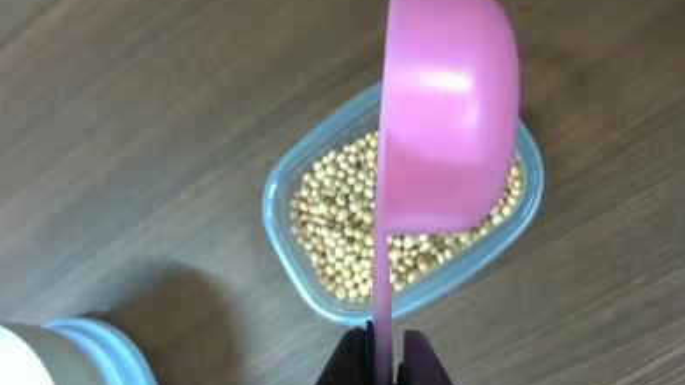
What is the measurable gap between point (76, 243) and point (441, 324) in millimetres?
312

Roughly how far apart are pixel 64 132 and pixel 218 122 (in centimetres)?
15.5

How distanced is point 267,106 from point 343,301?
176 mm

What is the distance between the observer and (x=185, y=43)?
1.566 feet

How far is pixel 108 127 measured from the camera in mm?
497

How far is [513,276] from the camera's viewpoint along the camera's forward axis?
0.367 meters

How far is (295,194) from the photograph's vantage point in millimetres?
361

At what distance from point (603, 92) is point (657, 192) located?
7.2 cm

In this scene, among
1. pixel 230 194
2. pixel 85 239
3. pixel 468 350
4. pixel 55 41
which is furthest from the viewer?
pixel 55 41

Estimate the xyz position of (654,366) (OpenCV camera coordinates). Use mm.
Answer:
(187, 104, 334)

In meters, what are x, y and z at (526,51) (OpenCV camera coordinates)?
(0.126, -0.096, 0.376)

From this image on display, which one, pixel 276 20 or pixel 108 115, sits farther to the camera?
pixel 108 115

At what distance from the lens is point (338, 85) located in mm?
424

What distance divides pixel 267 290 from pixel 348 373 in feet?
1.178

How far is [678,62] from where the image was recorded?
341 mm

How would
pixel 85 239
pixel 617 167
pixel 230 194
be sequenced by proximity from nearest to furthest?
pixel 617 167 < pixel 230 194 < pixel 85 239

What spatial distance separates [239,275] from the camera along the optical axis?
0.438 metres

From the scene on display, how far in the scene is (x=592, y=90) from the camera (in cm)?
35.8

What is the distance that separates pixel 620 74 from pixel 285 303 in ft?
0.917

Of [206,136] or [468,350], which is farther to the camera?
[206,136]

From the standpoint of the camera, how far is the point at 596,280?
34.9 cm

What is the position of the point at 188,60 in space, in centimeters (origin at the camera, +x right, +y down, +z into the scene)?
(-12.6, -11.0, 47.4)

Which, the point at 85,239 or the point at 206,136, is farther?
the point at 85,239
